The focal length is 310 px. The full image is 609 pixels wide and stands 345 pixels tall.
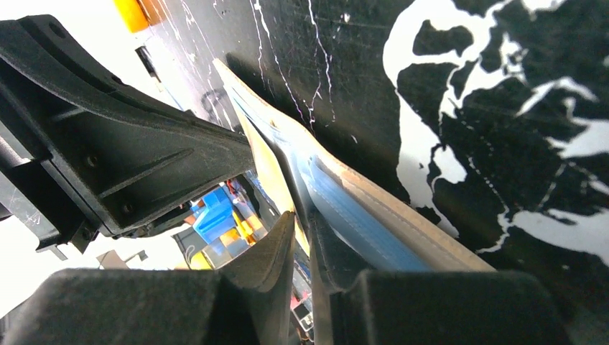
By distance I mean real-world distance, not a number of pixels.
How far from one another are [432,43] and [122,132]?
0.482ft

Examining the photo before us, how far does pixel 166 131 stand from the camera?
0.496ft

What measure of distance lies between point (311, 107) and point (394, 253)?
2.02 inches

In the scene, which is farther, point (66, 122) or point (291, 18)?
point (66, 122)

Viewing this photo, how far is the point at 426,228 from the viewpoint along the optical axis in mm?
76

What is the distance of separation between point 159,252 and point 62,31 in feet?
7.764

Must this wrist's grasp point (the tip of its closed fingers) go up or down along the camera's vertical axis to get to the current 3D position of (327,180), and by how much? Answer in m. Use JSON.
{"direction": "up", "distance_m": 0.018}

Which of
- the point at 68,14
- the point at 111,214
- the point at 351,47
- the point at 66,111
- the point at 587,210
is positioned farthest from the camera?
the point at 68,14

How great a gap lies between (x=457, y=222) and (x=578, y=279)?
0.075 ft

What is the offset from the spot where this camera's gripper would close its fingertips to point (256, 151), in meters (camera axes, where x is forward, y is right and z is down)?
(0.010, -0.023, -0.032)

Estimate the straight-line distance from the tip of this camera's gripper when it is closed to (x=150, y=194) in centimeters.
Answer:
8.6

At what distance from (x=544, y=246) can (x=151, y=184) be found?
0.168 metres

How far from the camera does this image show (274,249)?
9.4cm

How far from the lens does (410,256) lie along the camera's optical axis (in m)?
0.084

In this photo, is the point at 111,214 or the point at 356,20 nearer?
the point at 356,20

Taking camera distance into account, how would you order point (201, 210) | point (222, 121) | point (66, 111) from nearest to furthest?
point (66, 111)
point (222, 121)
point (201, 210)

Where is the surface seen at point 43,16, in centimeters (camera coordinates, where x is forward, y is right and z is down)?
(14.2, -12.0, -7.3)

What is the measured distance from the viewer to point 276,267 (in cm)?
8.4

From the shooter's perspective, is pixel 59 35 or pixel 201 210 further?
pixel 201 210

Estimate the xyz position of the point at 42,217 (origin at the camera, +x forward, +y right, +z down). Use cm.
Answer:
(13.5, -11.5, 1.8)

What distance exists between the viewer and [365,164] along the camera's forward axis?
3.56 inches

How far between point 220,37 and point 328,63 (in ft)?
0.262

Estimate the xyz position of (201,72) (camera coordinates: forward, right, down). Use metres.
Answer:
(0.215, -0.072, -0.072)

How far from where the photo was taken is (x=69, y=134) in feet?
0.457

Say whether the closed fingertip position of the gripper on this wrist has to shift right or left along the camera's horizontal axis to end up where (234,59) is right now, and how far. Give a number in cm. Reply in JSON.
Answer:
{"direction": "left", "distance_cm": 2.9}

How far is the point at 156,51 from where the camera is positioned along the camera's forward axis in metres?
0.385

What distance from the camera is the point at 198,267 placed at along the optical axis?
0.821 metres
